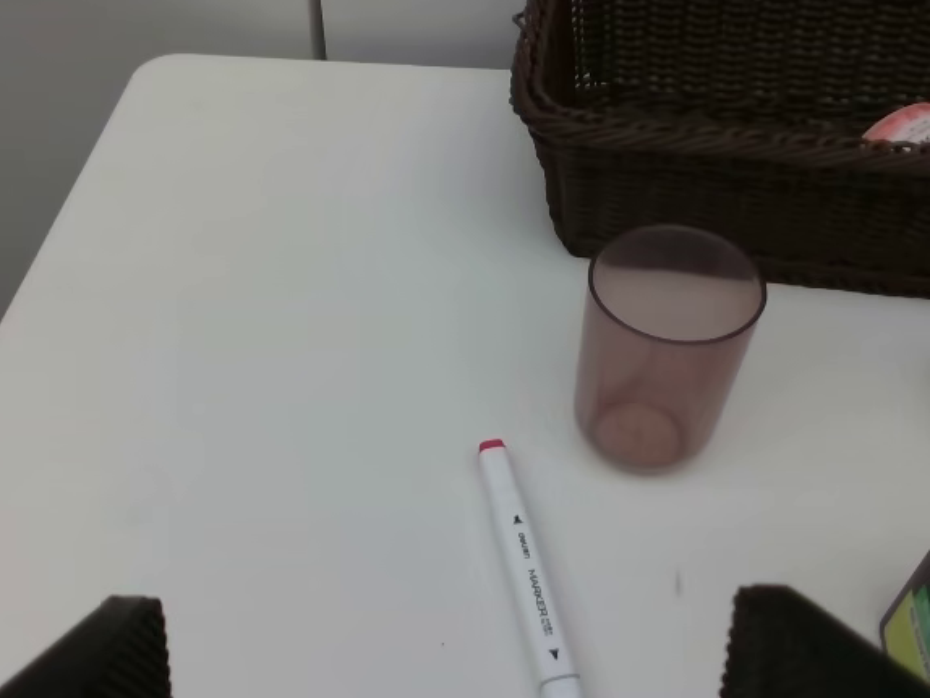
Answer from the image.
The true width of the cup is 5.8 centimeters.
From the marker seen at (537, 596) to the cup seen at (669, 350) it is 10.1 centimeters.
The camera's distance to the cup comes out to 34.3 centimeters.
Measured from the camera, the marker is 35.9 centimeters away.
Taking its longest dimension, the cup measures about 9.9 centimeters.
